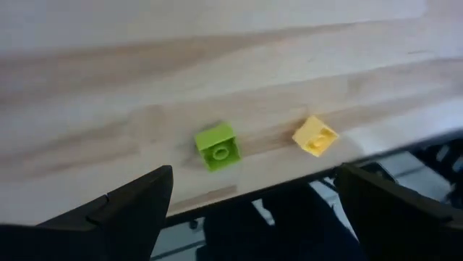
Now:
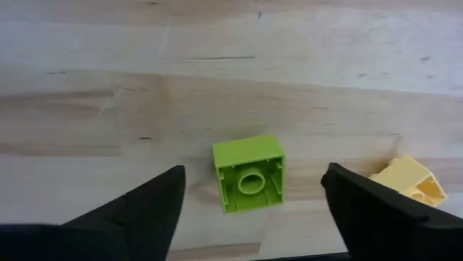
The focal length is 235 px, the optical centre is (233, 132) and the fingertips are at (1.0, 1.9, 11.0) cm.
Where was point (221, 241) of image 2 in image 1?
[212, 189]
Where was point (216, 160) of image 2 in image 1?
[198, 146]
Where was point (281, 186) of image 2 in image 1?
[237, 152]
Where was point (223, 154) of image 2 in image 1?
[202, 141]
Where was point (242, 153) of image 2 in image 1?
[212, 138]
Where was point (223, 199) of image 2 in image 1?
[206, 165]
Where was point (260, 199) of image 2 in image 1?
[228, 161]
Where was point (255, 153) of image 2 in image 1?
[218, 137]
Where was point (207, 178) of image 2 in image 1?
[194, 154]
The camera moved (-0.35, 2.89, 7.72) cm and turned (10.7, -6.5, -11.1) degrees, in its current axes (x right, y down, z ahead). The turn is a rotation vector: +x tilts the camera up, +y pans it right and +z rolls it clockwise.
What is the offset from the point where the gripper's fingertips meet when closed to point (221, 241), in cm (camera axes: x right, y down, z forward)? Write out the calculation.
In image 1: (212, 189)
Lens distortion: small
With the camera's turn undone = (212, 189) rotated by (-10.7, 6.5, 11.1) degrees = (223, 235)
Parallax in y = 235 - 241 = -6 px, too small to triangulate
Depth by eye ≈ 16.6 cm
Right of the camera = (x - centre x) * depth / focal length = (221 - 233) * 16.6 / 235 = -0.8 cm
Down from the camera = (y - centre y) * depth / focal length = (241 - 132) * 16.6 / 235 = 7.7 cm
From the fingertips = (right, down, depth) - fingertips = (-0.8, 7.7, 16.6) - (1.0, 1.9, 11.0) = (-1.8, 5.8, 5.6) cm
If I closed now, would that point be between the fingertips? no
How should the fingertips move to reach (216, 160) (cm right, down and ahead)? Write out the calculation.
In image 1: (198, 146)
Lens distortion: small
With the camera's turn undone = (198, 146) rotated by (-10.7, 6.5, 11.1) degrees = (218, 186)
Parallax in y = 186 - 160 = 26 px
Pixels from centre = 186 - 132 = 54 px
Depth = (focal length * move down - pixels from centre * move ahead) / parallax = (235 * 2.89 - 54 * 7.72) / 26 = (679.15 - 416.88) / 26 = 262.27 / 26 = 10.1 cm
Right of the camera = (x - centre x) * depth / focal length = (216 - 233) * 10.1 / 235 = -0.7 cm
Down from the camera = (y - centre y) * depth / focal length = (160 - 132) * 10.1 / 235 = 1.2 cm
From the fingertips = (right, down, depth) - fingertips = (-0.7, 1.2, 10.1) - (1.0, 1.9, 11.0) = (-1.7, -0.7, -0.9) cm
If I closed now, would that point be between the fingertips? yes
